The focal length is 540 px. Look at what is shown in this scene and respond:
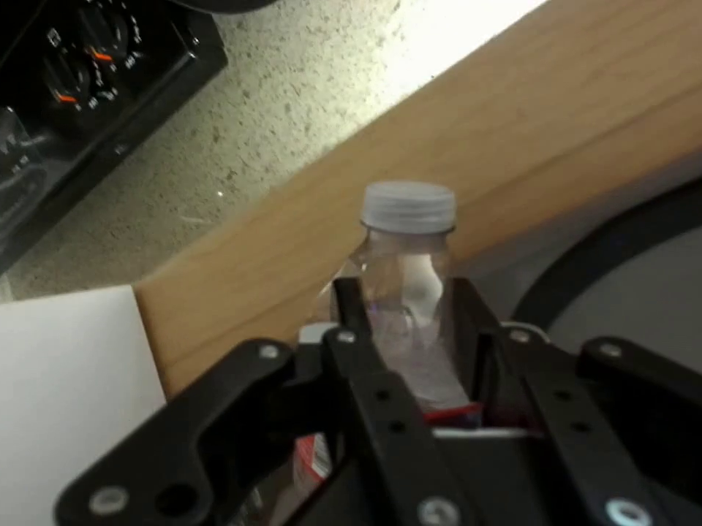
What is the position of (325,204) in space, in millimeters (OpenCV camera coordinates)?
(-11, -25, 225)

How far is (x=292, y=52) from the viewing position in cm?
58.8

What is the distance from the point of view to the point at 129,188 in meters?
0.738

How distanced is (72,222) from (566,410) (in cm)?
85.7

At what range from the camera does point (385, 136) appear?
0.208 meters

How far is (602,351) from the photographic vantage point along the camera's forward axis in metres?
0.124

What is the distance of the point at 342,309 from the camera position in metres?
0.148

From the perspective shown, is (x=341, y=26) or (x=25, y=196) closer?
(x=341, y=26)

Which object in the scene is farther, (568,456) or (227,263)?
(227,263)

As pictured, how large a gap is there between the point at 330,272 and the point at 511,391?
0.407ft

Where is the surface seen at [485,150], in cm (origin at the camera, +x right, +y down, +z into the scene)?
(4.6, -3.9, 19.1)

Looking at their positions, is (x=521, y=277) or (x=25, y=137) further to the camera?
(x=25, y=137)

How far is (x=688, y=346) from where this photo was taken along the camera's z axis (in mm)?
268

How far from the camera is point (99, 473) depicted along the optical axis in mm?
82

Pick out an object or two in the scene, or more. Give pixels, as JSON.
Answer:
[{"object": "bottle", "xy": [404, 321]}]

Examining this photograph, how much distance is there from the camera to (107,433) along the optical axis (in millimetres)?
250

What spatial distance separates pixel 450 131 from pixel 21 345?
0.212m

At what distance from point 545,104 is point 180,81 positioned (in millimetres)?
496
